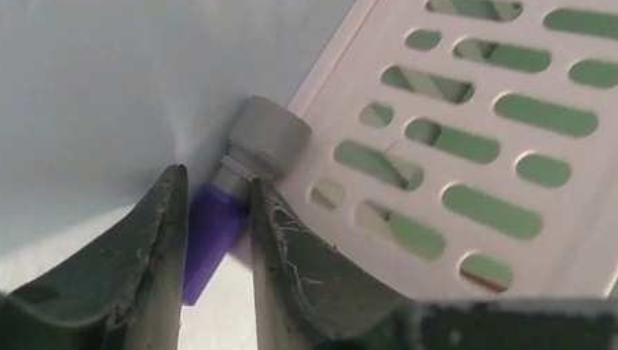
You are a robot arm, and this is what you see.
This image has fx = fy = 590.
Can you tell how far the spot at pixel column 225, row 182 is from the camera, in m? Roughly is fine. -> 0.16 m.
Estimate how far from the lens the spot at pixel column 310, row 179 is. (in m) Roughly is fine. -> Approximately 0.16 m.
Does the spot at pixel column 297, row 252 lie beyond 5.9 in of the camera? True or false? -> false
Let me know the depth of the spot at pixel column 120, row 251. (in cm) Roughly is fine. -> Close to 9 cm.
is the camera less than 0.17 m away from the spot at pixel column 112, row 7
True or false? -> true
